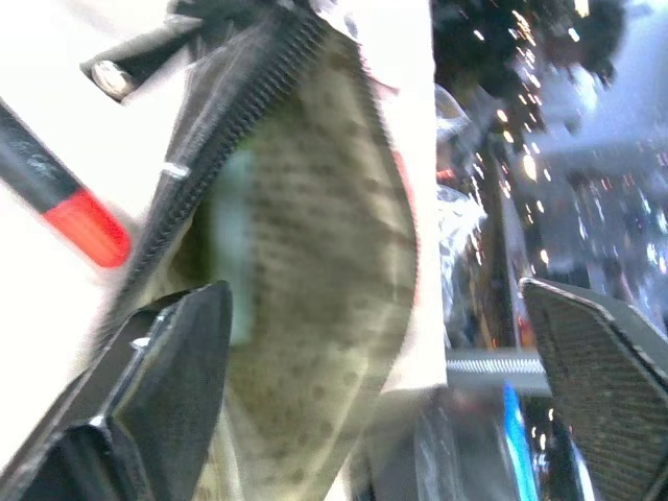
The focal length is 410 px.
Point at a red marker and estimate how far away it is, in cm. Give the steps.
Location: (33, 172)
Edge pixels: (34, 208), (70, 173)
Apparent span = sqrt((70 - 34)^2 + (208 - 173)^2) = 50 px
Real span: about 1.7 cm
Distance from the camera = focal length * real span / apparent span = 410 * 1.7 / 50 = 13.9 cm
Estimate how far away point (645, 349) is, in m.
0.064
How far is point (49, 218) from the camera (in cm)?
14.3
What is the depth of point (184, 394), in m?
0.071
